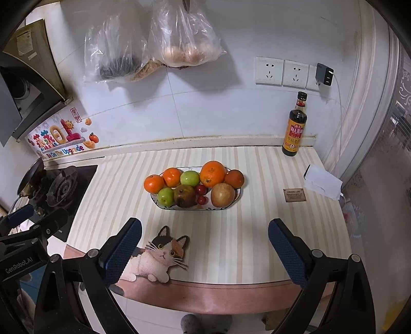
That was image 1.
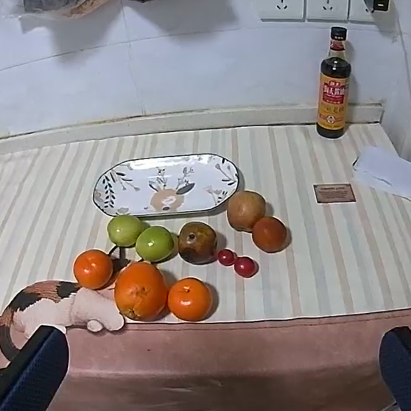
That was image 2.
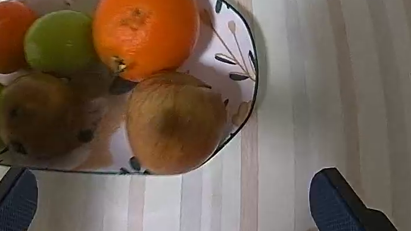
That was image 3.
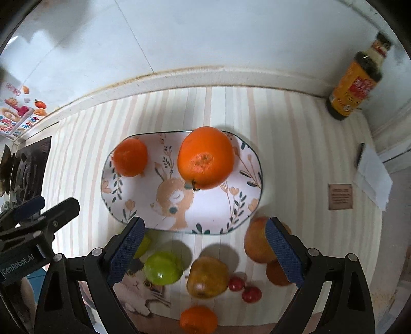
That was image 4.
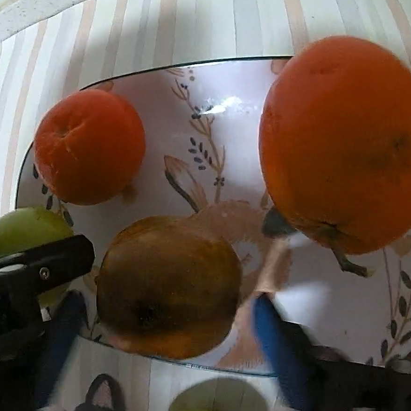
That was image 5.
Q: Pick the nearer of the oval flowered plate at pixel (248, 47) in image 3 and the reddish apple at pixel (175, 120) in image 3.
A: The reddish apple
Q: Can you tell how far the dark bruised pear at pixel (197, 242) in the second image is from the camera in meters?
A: 0.568 metres
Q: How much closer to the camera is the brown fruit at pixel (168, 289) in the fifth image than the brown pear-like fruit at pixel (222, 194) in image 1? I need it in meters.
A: 0.294 metres
